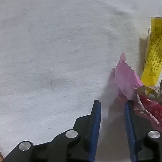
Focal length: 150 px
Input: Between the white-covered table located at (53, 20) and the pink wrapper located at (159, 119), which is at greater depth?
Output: the white-covered table
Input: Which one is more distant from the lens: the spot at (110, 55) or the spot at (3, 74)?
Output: the spot at (110, 55)
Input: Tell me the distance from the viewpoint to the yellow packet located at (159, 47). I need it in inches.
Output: 6.3 in
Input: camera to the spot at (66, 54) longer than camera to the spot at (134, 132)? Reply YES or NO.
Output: YES
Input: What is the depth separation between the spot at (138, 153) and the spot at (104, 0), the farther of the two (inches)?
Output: 5.4 in
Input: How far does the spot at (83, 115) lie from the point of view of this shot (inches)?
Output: 6.2 in
